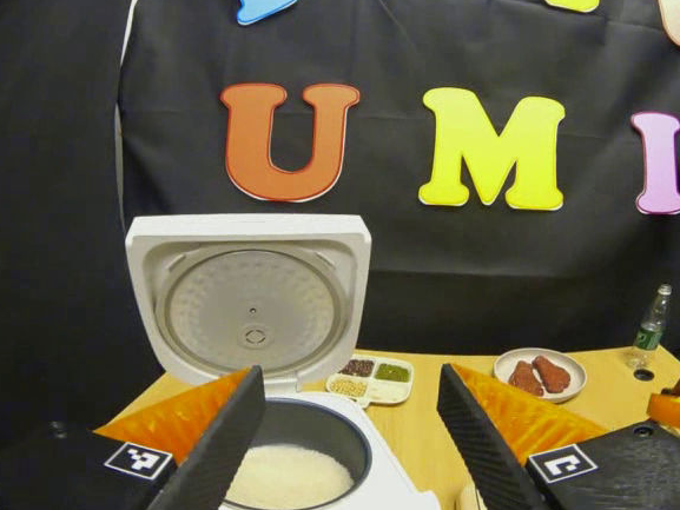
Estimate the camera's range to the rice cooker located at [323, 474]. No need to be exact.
0.39 metres
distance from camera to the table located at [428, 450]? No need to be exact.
0.48 metres
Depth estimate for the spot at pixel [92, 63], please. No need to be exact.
0.60 metres
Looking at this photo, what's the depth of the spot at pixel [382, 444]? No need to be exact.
0.35 metres
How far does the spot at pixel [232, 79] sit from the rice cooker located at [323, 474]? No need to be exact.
0.86 metres
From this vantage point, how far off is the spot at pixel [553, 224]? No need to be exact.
0.76 metres
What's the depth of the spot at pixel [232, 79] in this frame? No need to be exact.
0.75 metres
